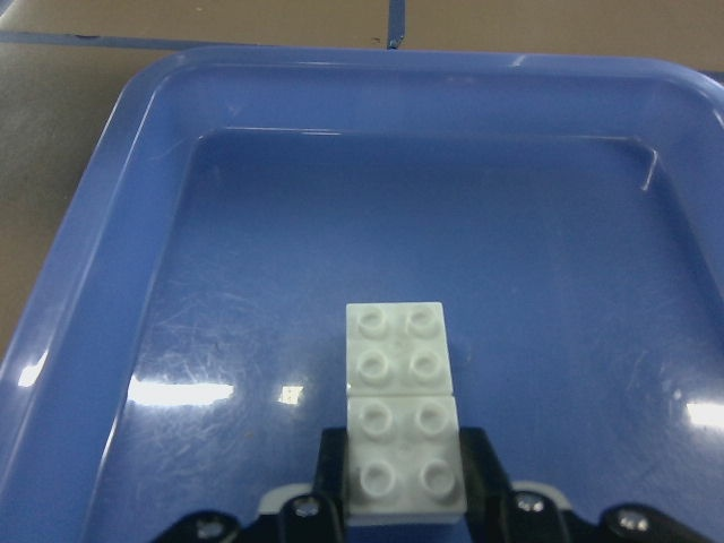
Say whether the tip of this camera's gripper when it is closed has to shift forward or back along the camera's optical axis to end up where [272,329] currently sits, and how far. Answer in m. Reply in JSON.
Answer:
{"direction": "forward", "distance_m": 0.029}

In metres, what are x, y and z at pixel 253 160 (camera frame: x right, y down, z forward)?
(-0.050, -0.051, 0.240)

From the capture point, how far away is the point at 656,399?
0.18 meters

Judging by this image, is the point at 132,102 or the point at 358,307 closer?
the point at 358,307

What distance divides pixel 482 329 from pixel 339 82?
12.8cm

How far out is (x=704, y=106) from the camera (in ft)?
0.74

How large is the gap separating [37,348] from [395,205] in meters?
0.14

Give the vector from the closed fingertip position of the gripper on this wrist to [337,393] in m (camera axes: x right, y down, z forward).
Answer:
(-0.021, -0.017, 0.016)

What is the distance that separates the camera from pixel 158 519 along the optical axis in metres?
0.15

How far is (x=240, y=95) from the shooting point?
242mm

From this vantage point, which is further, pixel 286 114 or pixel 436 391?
pixel 286 114

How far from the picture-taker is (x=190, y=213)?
22.1 centimetres

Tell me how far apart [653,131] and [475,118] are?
0.270ft

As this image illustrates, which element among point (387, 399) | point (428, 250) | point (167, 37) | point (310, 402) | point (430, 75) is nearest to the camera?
point (387, 399)

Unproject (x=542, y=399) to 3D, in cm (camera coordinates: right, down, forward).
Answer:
(6.0, 4.3, 17.6)

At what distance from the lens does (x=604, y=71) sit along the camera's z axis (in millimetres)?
236

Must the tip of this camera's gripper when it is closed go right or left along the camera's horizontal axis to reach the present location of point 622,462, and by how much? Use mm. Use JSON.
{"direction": "right", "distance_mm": 69}

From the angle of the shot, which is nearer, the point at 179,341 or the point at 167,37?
the point at 179,341

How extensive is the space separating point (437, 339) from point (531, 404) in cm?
4.1

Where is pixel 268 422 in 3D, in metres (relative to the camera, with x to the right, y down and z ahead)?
(-0.031, 0.049, 0.170)

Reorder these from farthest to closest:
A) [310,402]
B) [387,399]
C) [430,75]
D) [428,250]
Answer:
[430,75] → [428,250] → [310,402] → [387,399]

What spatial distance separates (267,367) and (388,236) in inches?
2.86

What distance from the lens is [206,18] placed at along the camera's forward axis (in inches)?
12.28

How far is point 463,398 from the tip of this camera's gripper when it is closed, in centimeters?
3.0

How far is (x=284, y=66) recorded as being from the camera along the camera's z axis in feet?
0.77

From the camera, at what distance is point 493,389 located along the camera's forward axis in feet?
0.58

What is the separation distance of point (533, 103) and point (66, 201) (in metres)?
0.21
